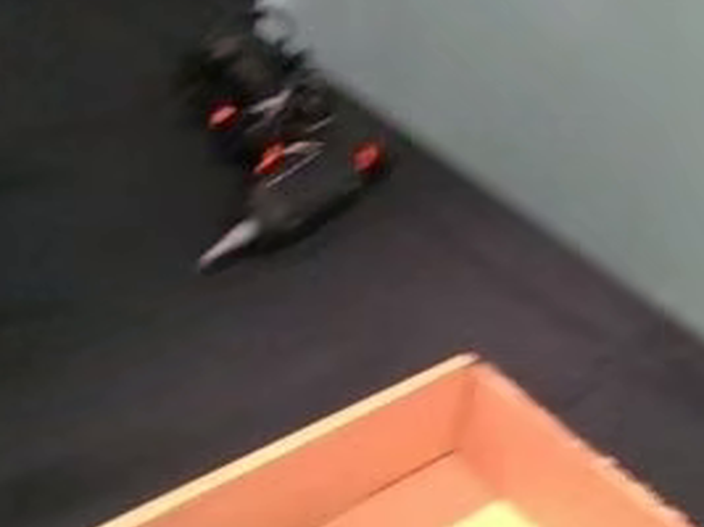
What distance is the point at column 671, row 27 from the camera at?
Approx. 71.8 centimeters.

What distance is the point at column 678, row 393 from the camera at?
Approx. 38.9 centimeters.

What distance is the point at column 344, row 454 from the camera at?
Approx. 30.6 centimeters.

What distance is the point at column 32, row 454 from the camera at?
Approx. 32.9 centimeters.

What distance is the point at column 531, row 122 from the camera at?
Approx. 85.8 centimeters.

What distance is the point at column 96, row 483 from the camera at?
Approx. 32.3 centimeters.

